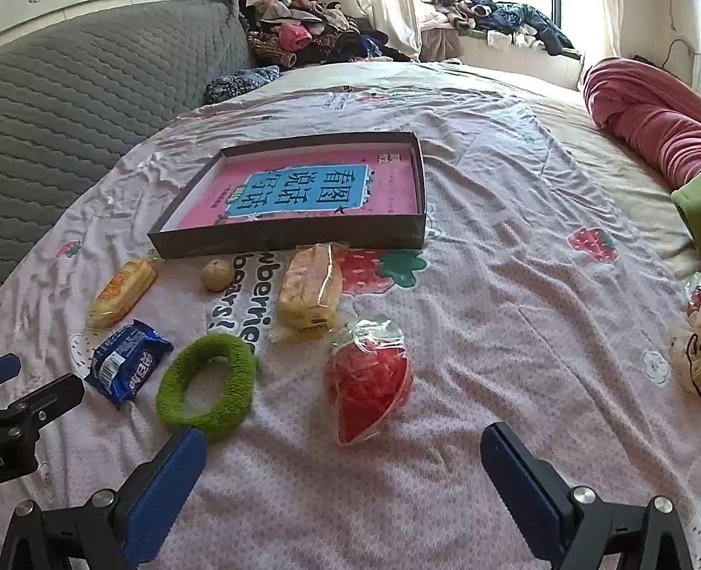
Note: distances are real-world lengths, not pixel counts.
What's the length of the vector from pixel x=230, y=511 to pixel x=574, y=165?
59.2 centimetres
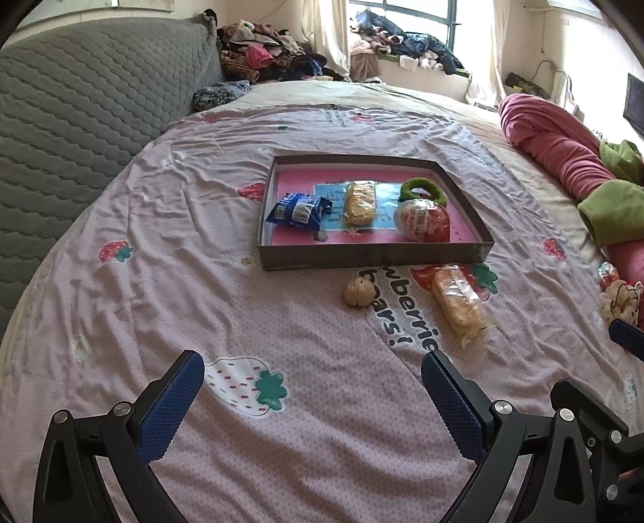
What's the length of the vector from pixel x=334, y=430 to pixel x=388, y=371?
6.9 centimetres
